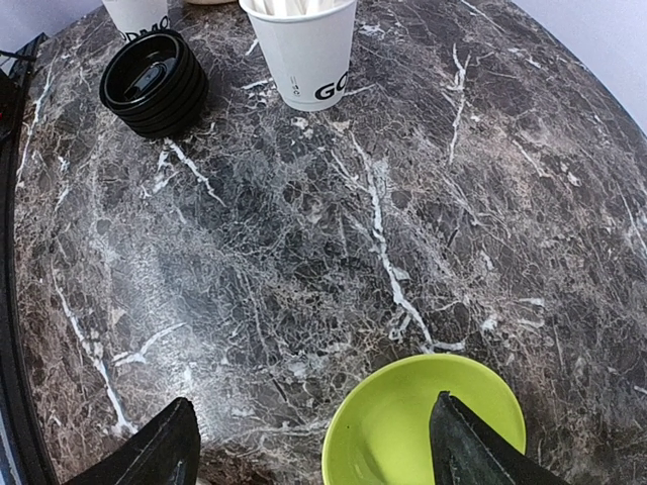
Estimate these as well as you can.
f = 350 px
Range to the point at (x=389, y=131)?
28.2cm

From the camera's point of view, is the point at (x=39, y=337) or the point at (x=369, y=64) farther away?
the point at (x=369, y=64)

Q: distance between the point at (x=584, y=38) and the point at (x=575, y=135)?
19.5cm

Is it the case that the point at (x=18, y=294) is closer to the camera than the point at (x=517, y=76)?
yep

